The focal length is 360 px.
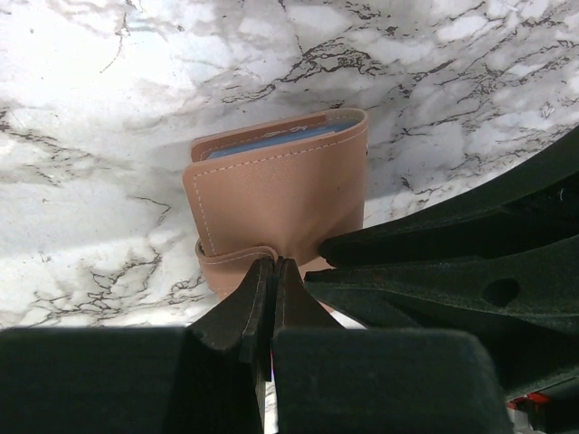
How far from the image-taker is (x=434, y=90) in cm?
16.4

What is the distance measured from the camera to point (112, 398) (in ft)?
0.097

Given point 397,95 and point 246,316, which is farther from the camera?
point 397,95

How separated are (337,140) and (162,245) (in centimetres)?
9.2

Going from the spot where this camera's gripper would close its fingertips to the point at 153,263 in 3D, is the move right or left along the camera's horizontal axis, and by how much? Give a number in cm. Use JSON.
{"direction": "left", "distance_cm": 5.9}

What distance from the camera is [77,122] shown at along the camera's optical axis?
12.2 cm

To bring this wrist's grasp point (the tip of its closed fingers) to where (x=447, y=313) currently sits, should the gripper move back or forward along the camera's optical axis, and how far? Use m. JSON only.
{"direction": "back", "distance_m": 0.029}

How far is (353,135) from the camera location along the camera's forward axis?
0.139 meters

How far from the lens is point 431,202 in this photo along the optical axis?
0.208m

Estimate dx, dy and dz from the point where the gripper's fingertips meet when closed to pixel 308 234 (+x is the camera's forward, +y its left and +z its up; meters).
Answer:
(0.006, -0.014, 0.013)

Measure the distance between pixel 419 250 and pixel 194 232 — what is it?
3.87 inches

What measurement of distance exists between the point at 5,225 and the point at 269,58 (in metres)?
0.118

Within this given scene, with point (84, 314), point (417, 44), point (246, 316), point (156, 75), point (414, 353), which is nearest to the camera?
point (414, 353)

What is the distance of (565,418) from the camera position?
0.115 meters

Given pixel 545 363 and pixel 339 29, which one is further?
pixel 339 29

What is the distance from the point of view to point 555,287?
0.269 ft

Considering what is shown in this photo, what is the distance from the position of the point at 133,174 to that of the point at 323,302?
0.093 meters

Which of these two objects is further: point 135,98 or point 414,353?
point 135,98

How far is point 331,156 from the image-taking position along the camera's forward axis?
0.138m

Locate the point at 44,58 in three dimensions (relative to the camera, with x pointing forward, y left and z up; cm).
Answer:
(10.9, 7.7, 5.1)

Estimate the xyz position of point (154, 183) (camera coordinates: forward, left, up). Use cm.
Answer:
(14.4, 5.6, 1.6)

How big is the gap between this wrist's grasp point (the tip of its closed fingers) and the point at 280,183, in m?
0.036

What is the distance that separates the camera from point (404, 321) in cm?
12.9

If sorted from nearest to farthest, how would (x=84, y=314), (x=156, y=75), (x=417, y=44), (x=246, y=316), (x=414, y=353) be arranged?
(x=414, y=353)
(x=246, y=316)
(x=156, y=75)
(x=417, y=44)
(x=84, y=314)

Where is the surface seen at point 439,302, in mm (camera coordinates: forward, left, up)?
(107, -44, -25)

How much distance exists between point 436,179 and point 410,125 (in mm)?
43
